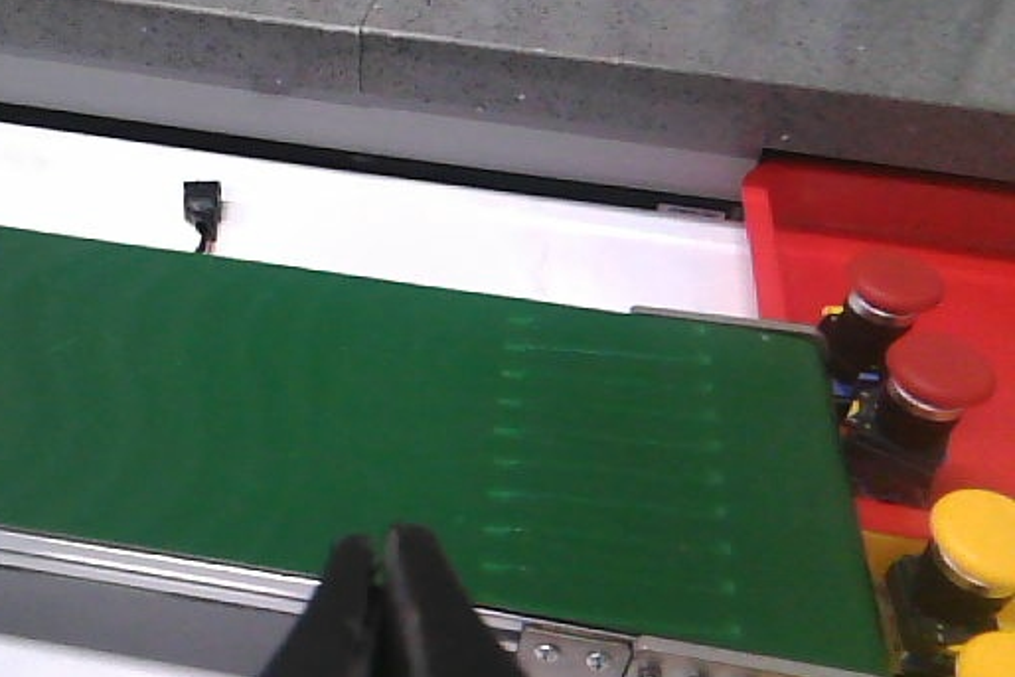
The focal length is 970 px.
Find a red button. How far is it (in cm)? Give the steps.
Pixel: (899, 285)
Edges: (852, 282), (942, 282)
Size in pixels = 942 - 852 = 90 px
Actual size ≈ 3.6 cm
Distance = focal length * actual size / size in pixels = 970 * 3.6 / 90 = 38.8 cm
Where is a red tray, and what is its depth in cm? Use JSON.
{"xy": [814, 216], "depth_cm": 54.4}
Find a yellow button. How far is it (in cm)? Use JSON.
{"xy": [972, 522], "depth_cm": 32.0}
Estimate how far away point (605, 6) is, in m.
0.543
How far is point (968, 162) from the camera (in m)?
0.496
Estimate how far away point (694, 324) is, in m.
0.395
